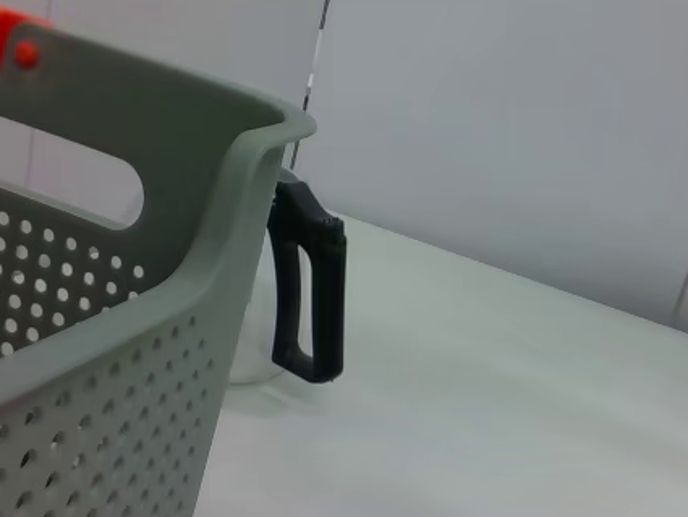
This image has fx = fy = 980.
how far away is the point at (x=7, y=243) from the point at (x=303, y=401)
1) 22.8 cm
2) 12.0 cm
3) 43.3 cm
4) 6.4 cm
1
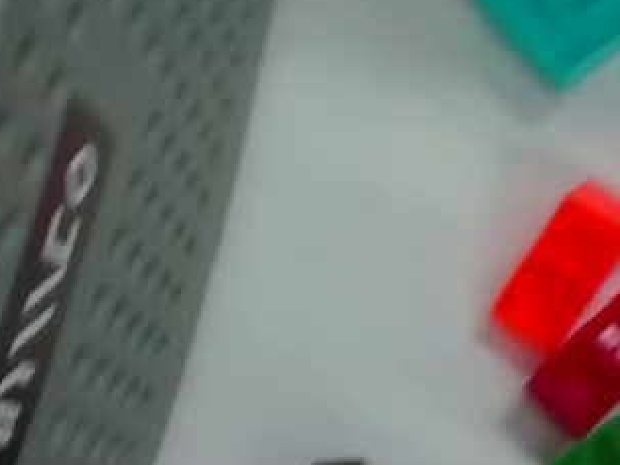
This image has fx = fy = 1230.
how far away is the point at (x=425, y=242) from the bin wall near (x=110, y=218)
1) 6.2 cm
2) 10.0 cm
3) 16.3 cm
2
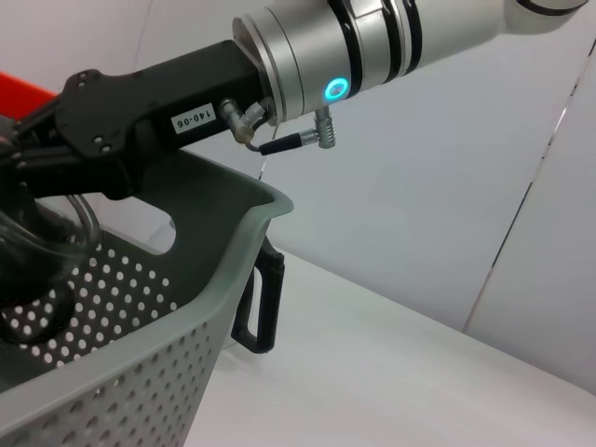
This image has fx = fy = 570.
how far away is the bin wall near (x=141, y=373) from the point at (x=546, y=181)
1) 315.4 cm
2) 194.9 cm
3) 120.4 cm
4) 74.4 cm
4
